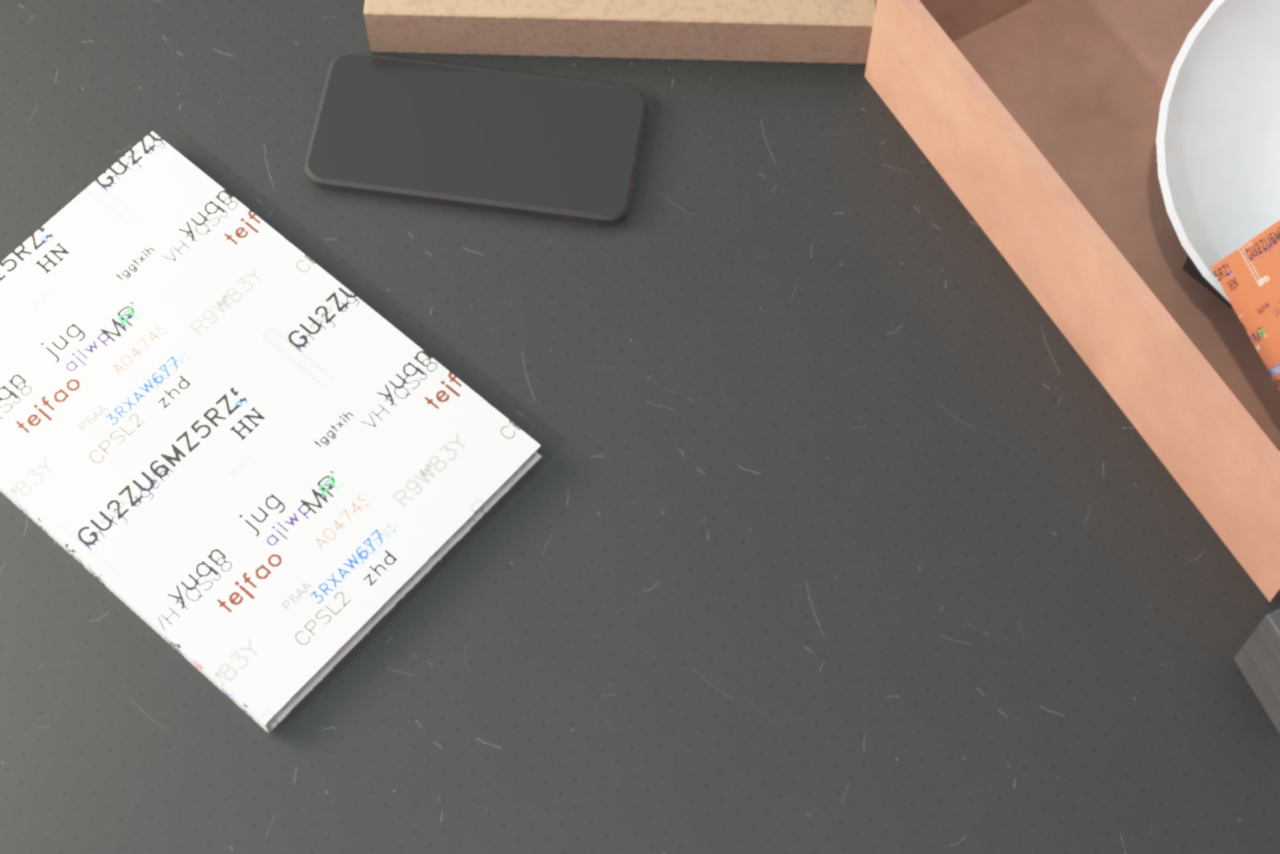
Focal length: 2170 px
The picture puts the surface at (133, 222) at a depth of 37.4 in.
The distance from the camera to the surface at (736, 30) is 38.6 in.
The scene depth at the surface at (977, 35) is 39.5 in.
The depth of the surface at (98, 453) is 35.6 in.
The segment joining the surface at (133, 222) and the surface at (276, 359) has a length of 3.8 in.
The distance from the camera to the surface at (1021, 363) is 36.8 in.
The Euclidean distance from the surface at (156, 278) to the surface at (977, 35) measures 15.3 in.
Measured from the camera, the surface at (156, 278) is 37.0 in away.
